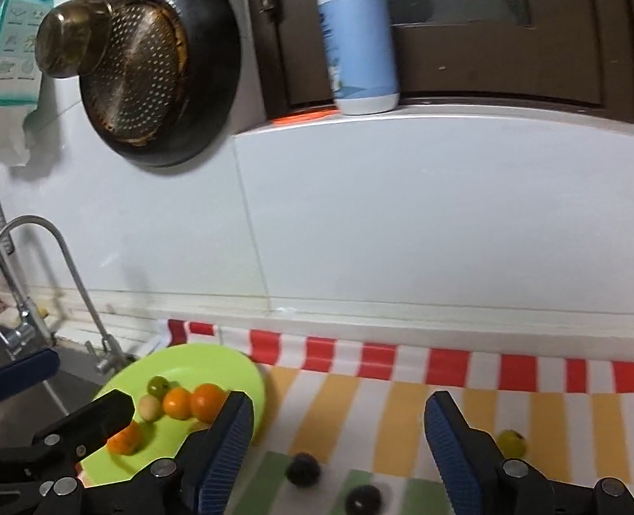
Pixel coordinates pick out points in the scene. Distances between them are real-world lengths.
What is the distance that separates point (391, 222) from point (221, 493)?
28.2cm

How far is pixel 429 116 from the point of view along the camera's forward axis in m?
0.271

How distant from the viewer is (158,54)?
26.8cm

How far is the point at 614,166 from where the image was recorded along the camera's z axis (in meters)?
0.223

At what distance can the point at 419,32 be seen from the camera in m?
0.296

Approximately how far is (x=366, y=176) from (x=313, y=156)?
52 millimetres

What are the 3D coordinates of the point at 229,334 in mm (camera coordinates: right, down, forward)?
(-109, 94, 428)

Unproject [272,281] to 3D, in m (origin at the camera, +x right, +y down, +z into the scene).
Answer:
(-0.050, 0.027, 0.401)

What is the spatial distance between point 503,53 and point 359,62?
0.147m

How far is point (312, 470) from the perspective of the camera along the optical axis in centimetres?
24.2

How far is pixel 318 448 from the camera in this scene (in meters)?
0.280

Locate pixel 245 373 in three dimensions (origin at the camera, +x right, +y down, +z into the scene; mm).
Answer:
(-77, 121, 358)

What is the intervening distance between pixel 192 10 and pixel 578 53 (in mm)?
362

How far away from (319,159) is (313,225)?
0.221 feet

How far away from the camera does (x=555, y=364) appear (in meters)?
0.294

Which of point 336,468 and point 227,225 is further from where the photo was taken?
point 227,225

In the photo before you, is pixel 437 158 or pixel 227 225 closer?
pixel 437 158

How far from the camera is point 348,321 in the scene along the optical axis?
0.377 m

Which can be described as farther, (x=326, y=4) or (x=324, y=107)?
(x=324, y=107)

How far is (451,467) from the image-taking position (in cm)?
8.1

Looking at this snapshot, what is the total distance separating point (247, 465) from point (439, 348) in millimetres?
222
